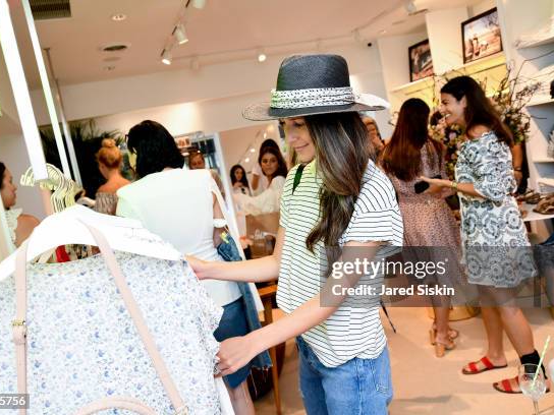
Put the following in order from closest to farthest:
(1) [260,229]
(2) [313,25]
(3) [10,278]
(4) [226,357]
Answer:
(3) [10,278]
(4) [226,357]
(1) [260,229]
(2) [313,25]

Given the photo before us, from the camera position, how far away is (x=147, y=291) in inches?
40.3

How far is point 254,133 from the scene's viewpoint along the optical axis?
7.09 meters

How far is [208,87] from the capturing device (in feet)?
23.2

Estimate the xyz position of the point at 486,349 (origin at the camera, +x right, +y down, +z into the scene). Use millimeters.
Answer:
(1363, 926, 3357)

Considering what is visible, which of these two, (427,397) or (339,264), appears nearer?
(339,264)

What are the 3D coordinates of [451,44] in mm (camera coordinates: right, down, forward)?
(2185, -2047, 6438)

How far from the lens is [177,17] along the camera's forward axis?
14.2ft

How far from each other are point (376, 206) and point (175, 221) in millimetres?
1062

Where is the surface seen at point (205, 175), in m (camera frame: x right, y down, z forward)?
(-0.31, -0.14, 2.21)

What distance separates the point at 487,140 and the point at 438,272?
74 centimetres

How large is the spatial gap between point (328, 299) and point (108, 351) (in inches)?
22.1

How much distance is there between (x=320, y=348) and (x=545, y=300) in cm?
244

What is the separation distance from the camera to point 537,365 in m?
1.54

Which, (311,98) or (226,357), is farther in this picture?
(311,98)

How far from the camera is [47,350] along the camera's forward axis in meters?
0.98

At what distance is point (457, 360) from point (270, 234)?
58.9 inches

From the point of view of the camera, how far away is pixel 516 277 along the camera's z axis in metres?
2.78

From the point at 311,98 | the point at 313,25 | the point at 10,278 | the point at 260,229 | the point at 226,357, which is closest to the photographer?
the point at 10,278

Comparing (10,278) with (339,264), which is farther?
(339,264)

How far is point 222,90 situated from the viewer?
715 centimetres

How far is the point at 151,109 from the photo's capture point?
7.00m

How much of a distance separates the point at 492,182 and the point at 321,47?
501 centimetres
